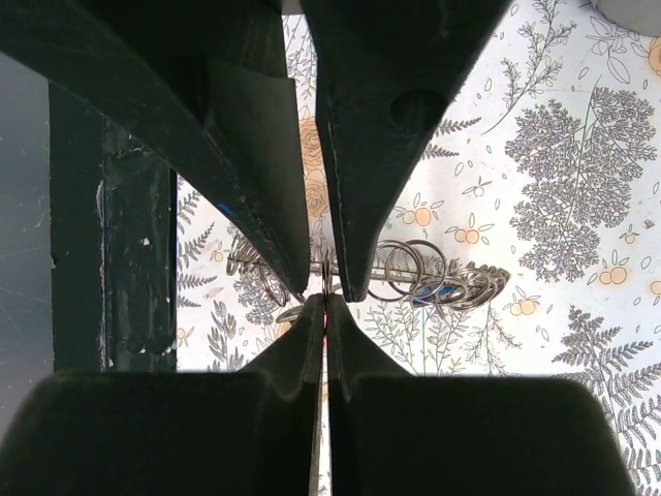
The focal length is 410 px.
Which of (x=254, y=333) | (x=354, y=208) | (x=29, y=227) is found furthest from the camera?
(x=29, y=227)

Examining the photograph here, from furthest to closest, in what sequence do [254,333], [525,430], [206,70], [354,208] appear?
[254,333] → [354,208] → [206,70] → [525,430]

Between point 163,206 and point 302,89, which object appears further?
point 163,206

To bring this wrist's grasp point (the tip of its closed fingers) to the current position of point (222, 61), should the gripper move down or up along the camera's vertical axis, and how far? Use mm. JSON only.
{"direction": "up", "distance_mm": 51}

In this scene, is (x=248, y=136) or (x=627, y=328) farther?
(x=627, y=328)

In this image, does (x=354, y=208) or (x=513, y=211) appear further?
(x=513, y=211)

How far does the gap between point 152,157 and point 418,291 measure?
0.793 feet

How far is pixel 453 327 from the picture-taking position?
28.9cm

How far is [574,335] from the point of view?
0.893 feet

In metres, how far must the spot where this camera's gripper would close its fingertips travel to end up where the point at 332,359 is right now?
0.06

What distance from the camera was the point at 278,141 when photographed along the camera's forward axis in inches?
3.88

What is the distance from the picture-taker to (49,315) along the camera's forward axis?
36.5cm

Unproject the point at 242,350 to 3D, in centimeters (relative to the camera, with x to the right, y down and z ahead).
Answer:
(-7.1, 7.9, 32.5)

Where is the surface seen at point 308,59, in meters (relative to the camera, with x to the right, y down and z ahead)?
(-0.017, -0.145, 0.303)

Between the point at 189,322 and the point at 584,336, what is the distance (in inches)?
11.56

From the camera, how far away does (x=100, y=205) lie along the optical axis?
0.35 metres

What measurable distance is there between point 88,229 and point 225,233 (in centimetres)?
13.0

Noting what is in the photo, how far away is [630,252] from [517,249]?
70mm

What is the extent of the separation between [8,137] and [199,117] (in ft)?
1.36

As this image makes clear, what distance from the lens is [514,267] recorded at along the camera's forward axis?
10.97 inches

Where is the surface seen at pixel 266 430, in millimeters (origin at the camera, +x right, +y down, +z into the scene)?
(-6, 17, 39)

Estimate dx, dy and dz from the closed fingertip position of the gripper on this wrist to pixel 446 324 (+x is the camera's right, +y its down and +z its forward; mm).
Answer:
(84, 33, 141)

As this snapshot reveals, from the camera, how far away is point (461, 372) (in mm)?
289

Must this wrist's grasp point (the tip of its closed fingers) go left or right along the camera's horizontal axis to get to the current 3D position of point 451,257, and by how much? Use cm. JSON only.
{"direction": "right", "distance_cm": 8.7}

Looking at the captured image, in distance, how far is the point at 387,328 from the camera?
299mm

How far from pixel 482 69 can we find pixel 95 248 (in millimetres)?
340

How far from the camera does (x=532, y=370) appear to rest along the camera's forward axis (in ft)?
0.92
